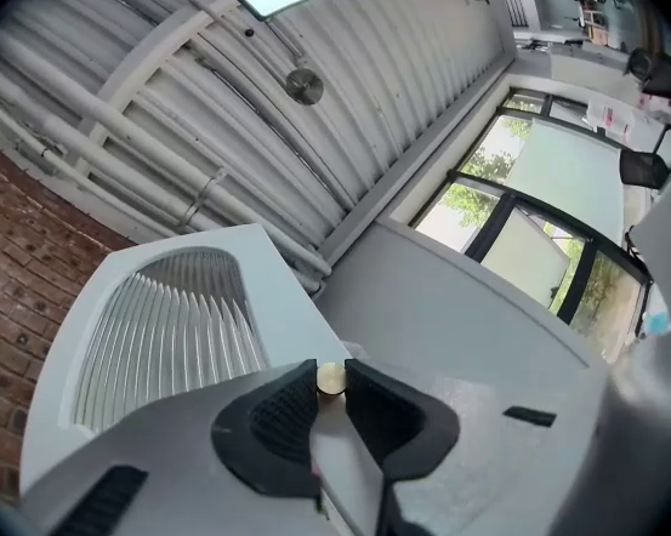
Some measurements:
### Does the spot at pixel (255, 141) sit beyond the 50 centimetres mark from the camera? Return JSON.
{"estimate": true}

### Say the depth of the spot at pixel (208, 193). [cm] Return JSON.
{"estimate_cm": 70.7}

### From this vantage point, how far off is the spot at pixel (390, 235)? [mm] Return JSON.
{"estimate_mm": 1515}

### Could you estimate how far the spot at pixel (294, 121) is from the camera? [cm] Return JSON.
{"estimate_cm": 105.9}

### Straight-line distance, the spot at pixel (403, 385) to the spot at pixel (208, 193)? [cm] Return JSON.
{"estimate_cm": 97.2}

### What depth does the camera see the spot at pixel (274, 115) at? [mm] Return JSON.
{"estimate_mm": 970}

